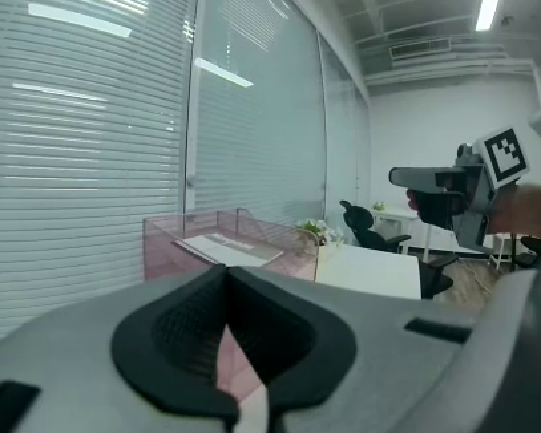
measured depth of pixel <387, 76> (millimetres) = 2742
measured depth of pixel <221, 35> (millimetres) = 527
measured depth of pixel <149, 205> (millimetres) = 456
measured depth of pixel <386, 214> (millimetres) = 2604
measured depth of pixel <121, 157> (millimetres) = 372
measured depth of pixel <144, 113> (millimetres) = 390
